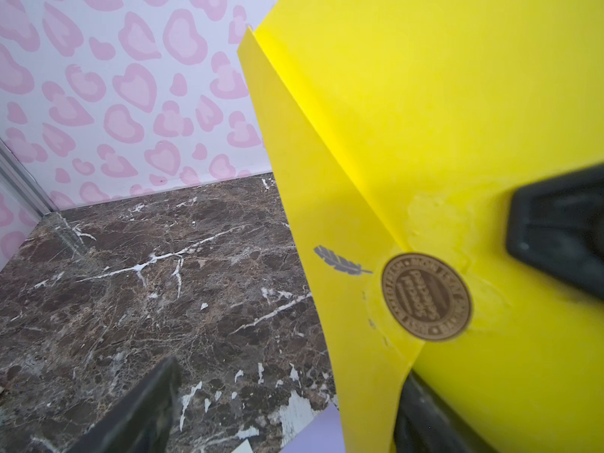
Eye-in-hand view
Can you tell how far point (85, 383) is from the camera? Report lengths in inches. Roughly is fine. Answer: It's roughly 11 in from the lens.
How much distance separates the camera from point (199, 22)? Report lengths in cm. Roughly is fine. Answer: Its depth is about 39 cm.
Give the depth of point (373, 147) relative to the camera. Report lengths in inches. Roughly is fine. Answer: Depth: 3 in.
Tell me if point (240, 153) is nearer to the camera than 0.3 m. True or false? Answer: False.
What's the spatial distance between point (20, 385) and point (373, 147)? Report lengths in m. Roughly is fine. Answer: I get 0.45 m.
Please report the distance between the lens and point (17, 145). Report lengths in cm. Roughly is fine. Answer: Estimated at 44 cm.
